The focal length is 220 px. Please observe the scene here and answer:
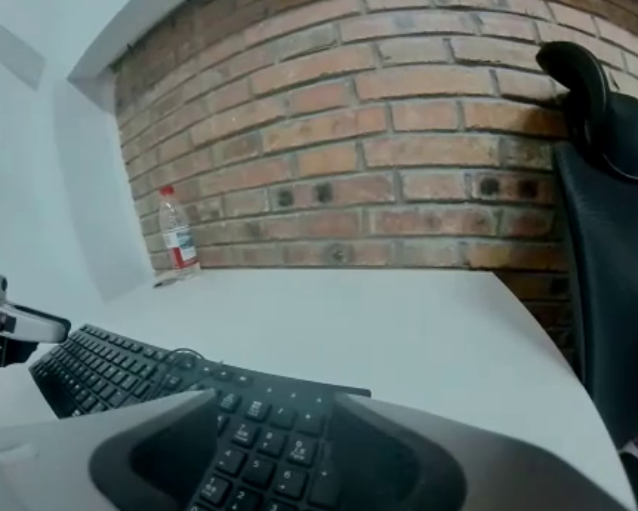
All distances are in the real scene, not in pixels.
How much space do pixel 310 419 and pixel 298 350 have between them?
0.107m

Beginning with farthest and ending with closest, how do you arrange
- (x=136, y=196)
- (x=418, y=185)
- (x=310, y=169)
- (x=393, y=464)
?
(x=136, y=196) → (x=310, y=169) → (x=418, y=185) → (x=393, y=464)

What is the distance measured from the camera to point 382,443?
58 millimetres

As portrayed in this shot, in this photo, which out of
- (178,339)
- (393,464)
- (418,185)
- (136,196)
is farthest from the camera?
(136,196)

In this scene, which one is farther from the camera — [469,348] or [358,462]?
[469,348]

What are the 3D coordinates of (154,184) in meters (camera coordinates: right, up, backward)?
(-0.438, 0.211, -0.512)

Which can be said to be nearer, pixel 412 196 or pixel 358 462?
pixel 358 462

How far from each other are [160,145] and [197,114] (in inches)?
5.70

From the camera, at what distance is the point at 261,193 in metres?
0.448

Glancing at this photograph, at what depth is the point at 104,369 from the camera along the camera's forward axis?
15.3 cm

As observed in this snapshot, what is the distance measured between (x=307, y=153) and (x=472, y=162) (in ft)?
0.928

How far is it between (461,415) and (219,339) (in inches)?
10.32

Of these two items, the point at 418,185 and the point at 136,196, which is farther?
the point at 136,196

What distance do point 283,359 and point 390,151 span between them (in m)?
0.358

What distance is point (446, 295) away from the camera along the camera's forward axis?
0.311 m

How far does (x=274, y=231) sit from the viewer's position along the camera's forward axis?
465 millimetres

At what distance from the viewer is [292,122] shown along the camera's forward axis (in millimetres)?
394

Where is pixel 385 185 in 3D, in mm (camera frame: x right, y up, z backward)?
(116, 120, -389)

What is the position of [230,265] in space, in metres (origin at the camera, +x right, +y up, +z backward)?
(-0.216, -0.022, -0.521)

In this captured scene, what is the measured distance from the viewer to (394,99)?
34.4 centimetres

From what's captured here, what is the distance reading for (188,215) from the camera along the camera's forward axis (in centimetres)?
51.0

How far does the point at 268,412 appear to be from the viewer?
0.125 metres

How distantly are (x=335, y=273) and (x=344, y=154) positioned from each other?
0.701 ft
